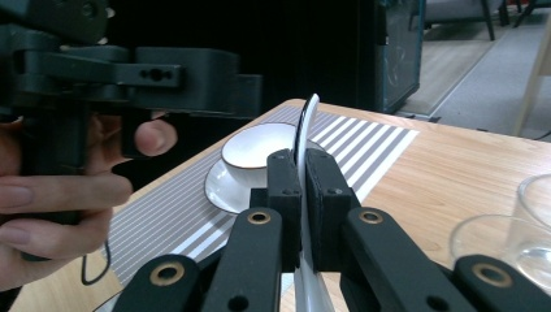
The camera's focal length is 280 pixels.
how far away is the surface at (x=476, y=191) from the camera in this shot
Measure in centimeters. 33.5 cm
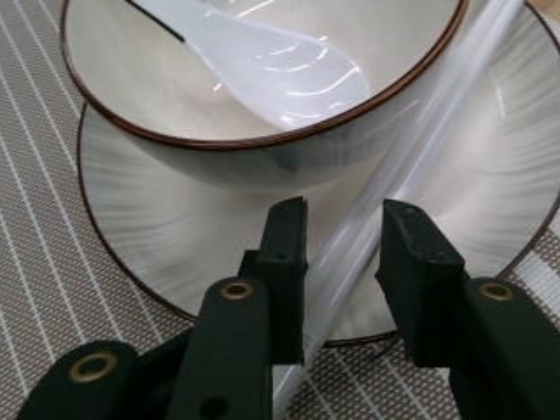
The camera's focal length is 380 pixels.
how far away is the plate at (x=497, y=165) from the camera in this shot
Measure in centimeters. 13.4 cm
